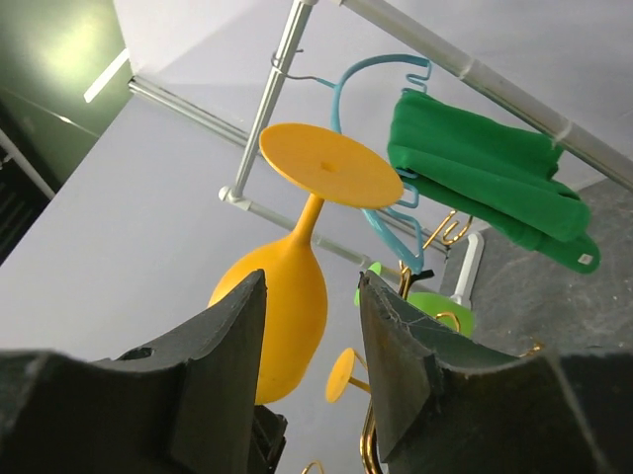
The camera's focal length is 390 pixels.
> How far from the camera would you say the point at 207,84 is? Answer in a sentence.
Relative to the camera, the point at 207,84 sits at a depth of 875 mm.
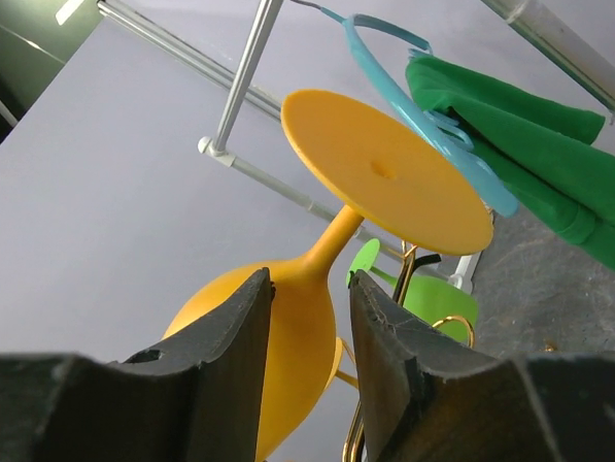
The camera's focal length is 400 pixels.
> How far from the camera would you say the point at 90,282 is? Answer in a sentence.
Relative to the camera, the point at 90,282 sits at a depth of 772 mm.
